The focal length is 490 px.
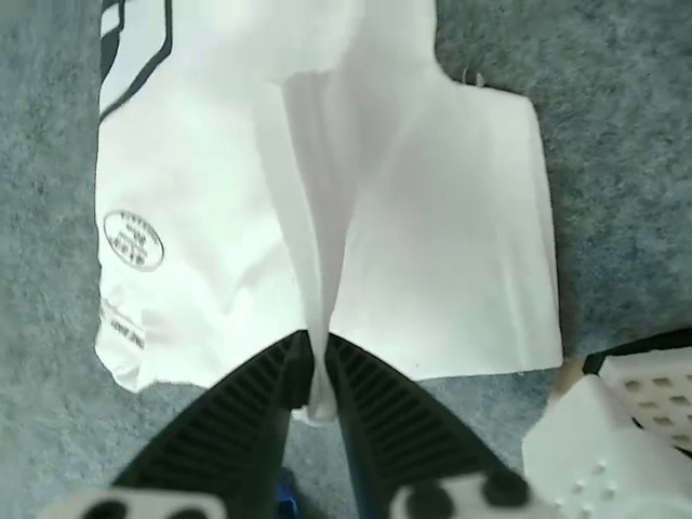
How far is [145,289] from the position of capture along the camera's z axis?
22.9 cm

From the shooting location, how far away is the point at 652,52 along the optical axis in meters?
0.176

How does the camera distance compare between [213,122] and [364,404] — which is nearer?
[364,404]

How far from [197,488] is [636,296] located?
0.597ft

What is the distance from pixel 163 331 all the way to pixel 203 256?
0.043 meters

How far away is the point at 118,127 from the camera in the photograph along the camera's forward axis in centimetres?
22.5

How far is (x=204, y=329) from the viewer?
226 millimetres

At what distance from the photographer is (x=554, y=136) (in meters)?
0.191

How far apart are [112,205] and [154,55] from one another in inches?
2.80

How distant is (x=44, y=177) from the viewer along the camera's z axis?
0.877ft

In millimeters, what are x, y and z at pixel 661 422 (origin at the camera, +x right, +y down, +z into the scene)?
(122, 62, 188)

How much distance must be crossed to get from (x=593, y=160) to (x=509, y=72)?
47 mm

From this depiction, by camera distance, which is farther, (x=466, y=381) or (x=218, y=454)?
(x=466, y=381)

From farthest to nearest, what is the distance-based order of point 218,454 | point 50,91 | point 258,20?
point 50,91 > point 258,20 > point 218,454

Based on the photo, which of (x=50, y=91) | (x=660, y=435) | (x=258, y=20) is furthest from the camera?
(x=50, y=91)

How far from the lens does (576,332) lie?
0.203 metres

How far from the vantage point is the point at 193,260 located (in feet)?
0.726

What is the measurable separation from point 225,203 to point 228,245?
0.019m

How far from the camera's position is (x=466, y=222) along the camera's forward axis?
204 mm

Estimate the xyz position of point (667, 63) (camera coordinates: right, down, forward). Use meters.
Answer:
(0.117, -0.071, 0.176)

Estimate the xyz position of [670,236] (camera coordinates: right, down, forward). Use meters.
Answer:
(0.124, -0.009, 0.186)

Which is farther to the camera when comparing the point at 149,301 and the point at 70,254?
the point at 70,254

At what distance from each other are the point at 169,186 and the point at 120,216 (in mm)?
26
